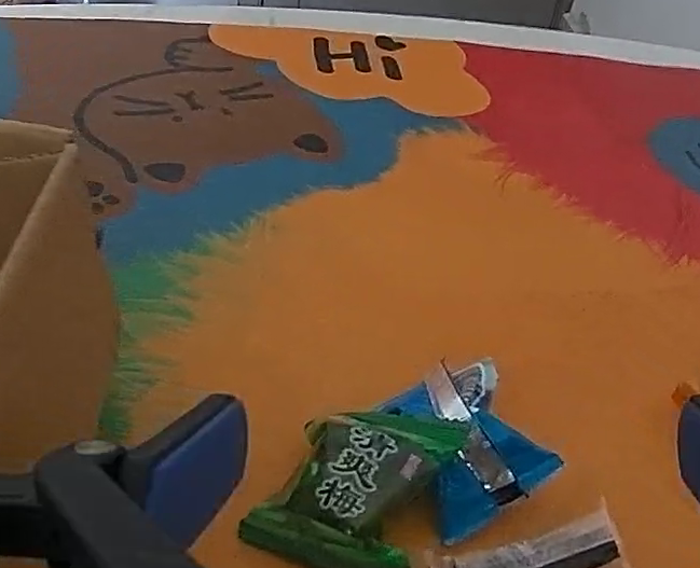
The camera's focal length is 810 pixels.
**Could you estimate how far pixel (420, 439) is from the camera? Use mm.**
~238 millimetres.

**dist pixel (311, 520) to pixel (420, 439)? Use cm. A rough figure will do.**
~4 centimetres.

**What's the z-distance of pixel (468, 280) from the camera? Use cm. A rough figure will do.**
~33 centimetres.

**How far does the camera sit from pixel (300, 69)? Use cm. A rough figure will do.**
~43 centimetres.

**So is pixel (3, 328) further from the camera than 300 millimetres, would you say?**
Nope.

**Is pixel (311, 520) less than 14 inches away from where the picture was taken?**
Yep.

